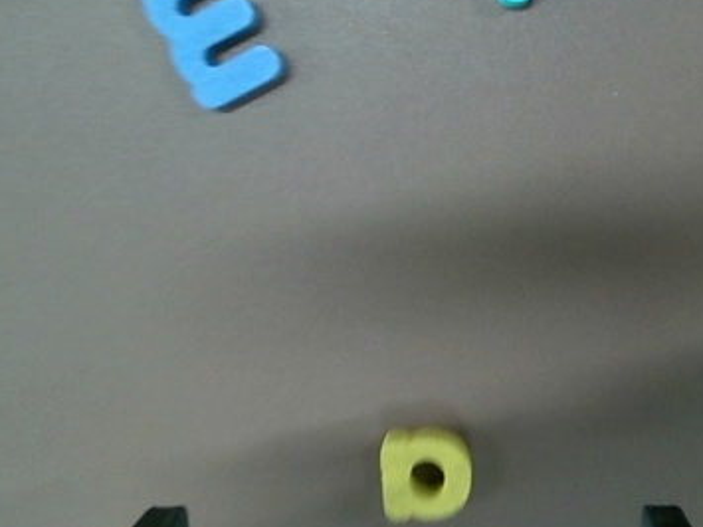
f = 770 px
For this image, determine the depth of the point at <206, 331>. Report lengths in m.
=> 0.220 m
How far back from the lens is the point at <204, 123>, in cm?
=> 20.8 cm
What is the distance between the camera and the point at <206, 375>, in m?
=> 0.223 m
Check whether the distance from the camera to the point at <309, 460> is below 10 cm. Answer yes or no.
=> no
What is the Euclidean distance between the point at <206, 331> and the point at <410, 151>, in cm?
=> 7.5 cm
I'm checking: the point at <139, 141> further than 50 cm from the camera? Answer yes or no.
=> no
